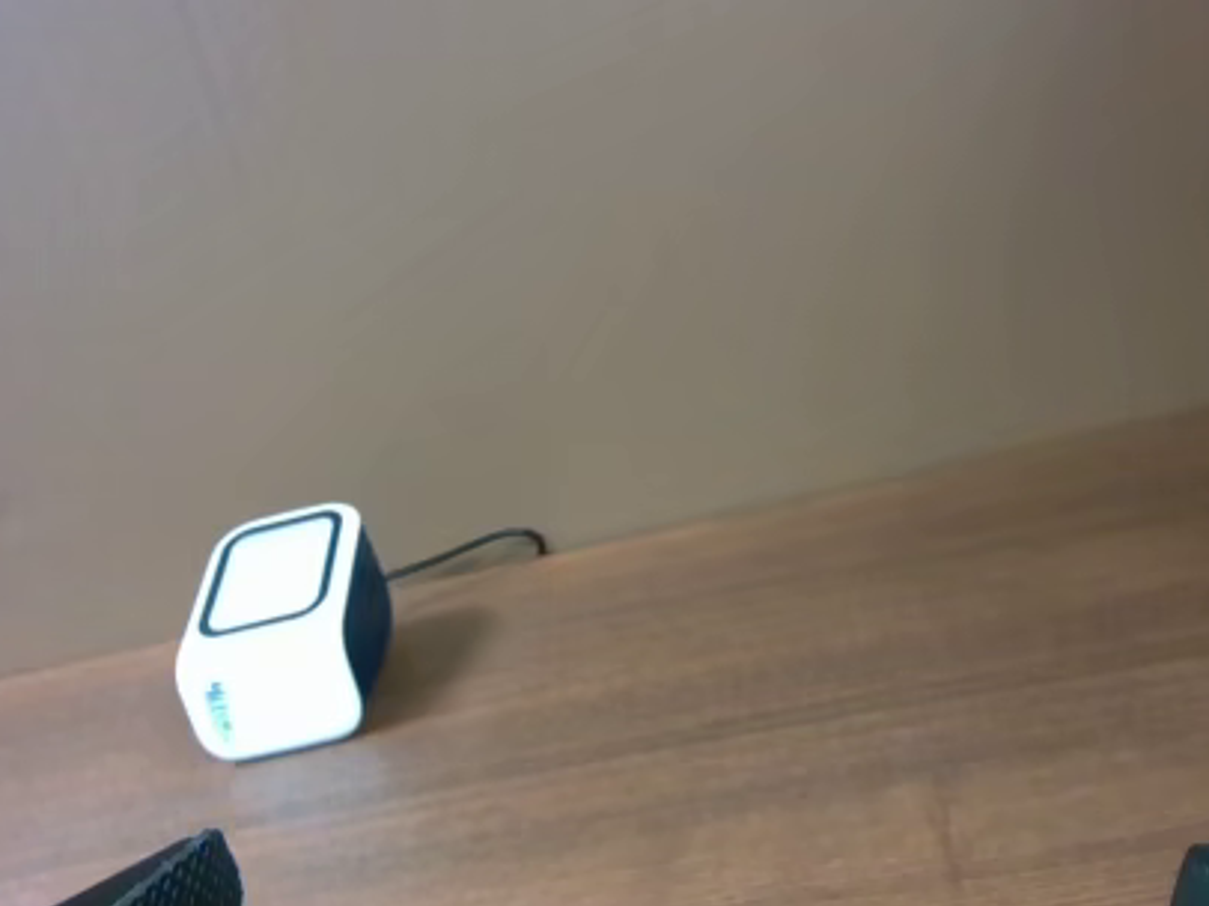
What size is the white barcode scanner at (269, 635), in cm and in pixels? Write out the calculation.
Real span: about 11.0 cm
Endpoints: (180, 655), (392, 608)
Span in the image = sqrt((392 - 180)^2 + (655 - 608)^2) = 217 px
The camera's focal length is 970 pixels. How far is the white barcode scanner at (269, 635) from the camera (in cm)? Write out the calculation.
Distance from the camera = focal length * real span / span in the image = 970 * 11.0 / 217 = 49.2 cm
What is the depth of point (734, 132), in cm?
53.6
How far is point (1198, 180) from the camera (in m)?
0.56
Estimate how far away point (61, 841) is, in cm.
47.1
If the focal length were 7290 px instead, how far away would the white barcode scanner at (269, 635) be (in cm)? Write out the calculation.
Distance from the camera = focal length * real span / span in the image = 7290 * 11.0 / 217 = 369.5 cm
